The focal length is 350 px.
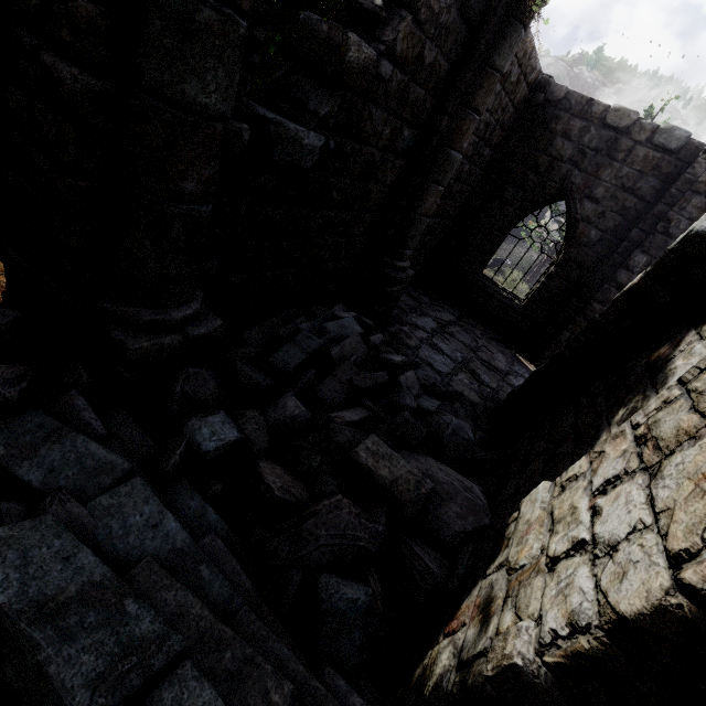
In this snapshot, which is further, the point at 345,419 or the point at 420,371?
the point at 420,371

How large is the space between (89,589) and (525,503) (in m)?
2.64

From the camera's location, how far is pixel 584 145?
8844mm

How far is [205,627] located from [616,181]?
11.5 metres

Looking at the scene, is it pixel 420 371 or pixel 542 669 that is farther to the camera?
pixel 420 371

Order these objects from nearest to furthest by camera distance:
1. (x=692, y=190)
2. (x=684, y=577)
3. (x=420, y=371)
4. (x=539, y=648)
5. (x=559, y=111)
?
(x=684, y=577), (x=539, y=648), (x=420, y=371), (x=692, y=190), (x=559, y=111)

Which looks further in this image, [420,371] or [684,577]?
[420,371]

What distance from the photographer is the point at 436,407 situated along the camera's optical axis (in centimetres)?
545

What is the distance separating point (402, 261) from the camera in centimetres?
746

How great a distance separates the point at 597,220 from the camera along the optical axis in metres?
9.09

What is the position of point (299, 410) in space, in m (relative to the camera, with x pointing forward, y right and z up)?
(3.81, -0.58, -0.63)

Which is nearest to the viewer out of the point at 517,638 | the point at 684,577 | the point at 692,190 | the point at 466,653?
the point at 684,577

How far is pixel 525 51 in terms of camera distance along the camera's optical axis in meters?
7.19

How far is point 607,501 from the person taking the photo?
1764 millimetres

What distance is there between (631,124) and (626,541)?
10.7 meters

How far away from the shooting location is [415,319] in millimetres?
9164

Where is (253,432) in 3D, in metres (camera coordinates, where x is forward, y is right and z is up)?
(3.48, -0.98, -0.79)

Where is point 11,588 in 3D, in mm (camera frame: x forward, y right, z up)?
(1495, -1446, -998)

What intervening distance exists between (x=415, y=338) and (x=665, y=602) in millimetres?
7207

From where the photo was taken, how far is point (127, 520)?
2.21 m

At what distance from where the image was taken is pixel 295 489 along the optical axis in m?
3.02

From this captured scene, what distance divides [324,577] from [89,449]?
6.28ft

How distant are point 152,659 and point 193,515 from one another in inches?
57.7
